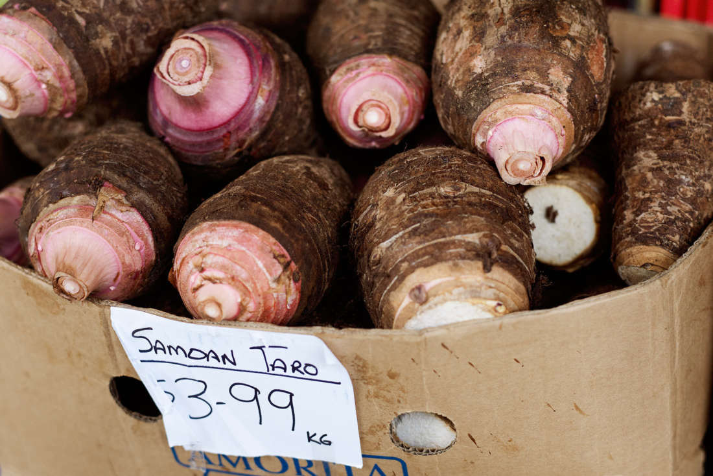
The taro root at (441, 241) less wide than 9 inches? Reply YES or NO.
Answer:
YES.
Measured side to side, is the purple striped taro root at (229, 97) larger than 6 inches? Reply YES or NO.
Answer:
NO.
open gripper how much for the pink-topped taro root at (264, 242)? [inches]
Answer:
~3.7 inches.
